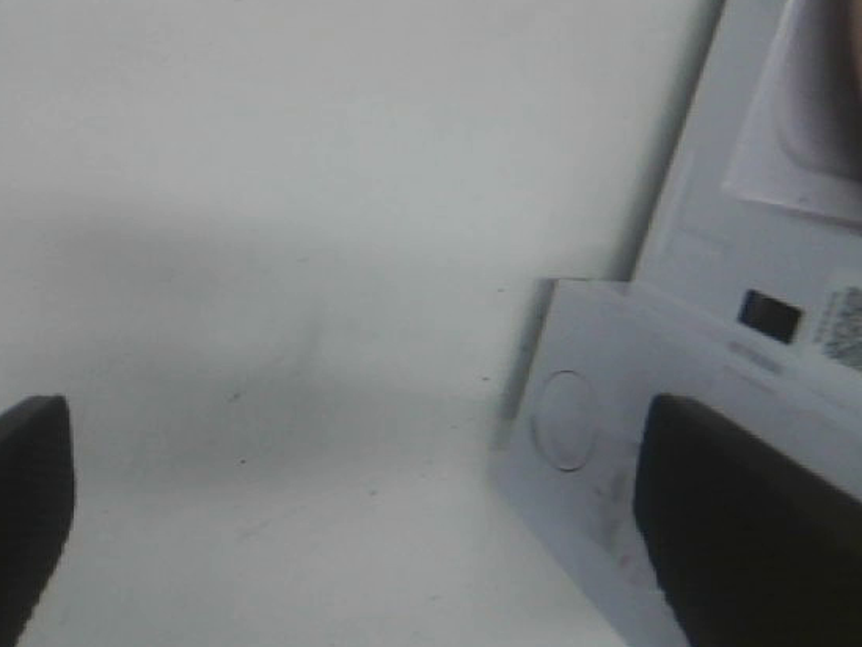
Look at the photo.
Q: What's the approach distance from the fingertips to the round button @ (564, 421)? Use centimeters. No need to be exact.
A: About 15 centimeters, forward only.
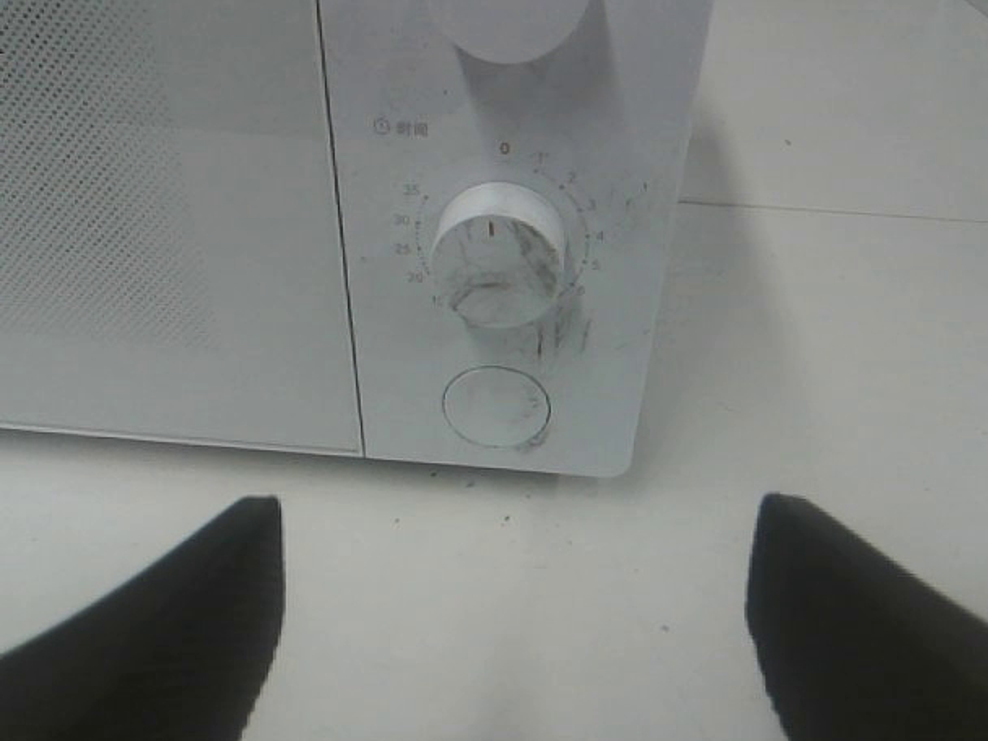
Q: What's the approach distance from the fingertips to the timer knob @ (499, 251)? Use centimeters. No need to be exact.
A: About 11 centimeters, forward only.
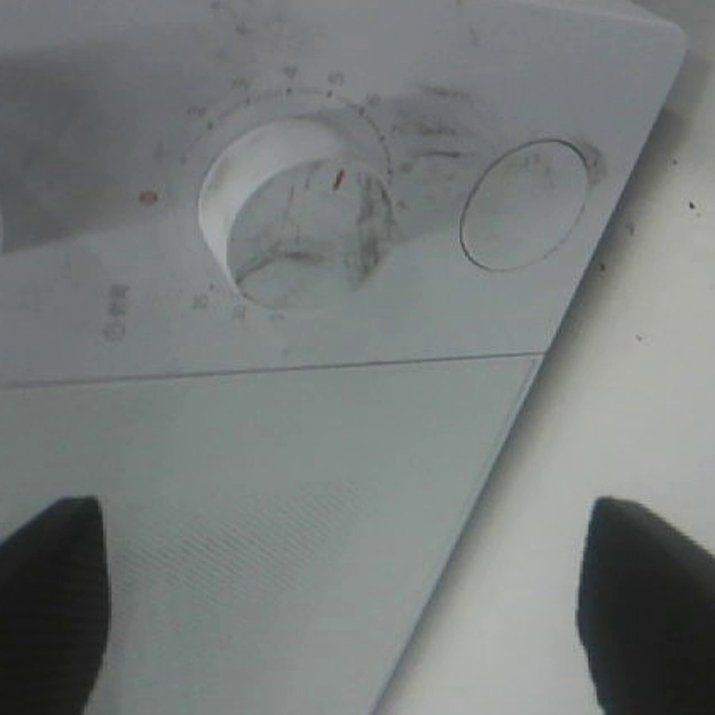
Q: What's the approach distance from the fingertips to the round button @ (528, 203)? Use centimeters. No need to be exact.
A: About 10 centimeters, forward only.
